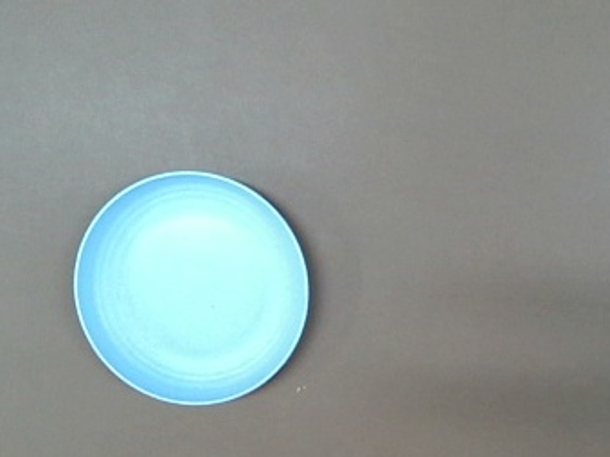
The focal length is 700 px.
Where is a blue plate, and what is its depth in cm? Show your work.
Pixel: (191, 283)
Endpoints: (74, 287), (308, 287)
Size in pixels = 308 − 74 = 234 px
Actual size ≈ 20.0 cm
Distance = focal length × actual size ÷ size in pixels = 700 × 20.0 ÷ 234 = 59.8 cm
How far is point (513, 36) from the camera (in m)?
0.576
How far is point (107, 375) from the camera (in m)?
0.624
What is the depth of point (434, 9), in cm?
57.4
